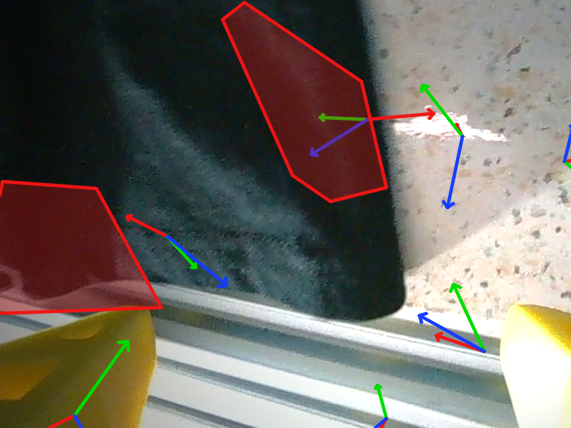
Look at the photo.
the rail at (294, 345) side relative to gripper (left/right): left
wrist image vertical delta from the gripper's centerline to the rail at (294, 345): down: 7.2cm
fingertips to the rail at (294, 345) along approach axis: 6.1cm
